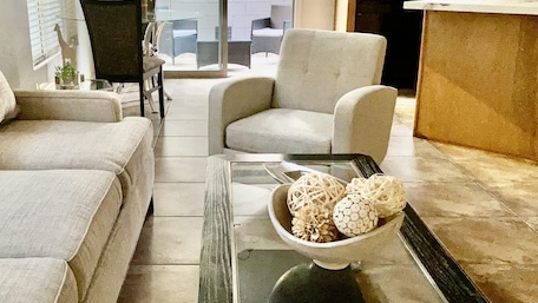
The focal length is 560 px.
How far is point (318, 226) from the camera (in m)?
1.296
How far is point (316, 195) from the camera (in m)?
1.345
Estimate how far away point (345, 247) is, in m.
1.280
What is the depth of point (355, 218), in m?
1.252
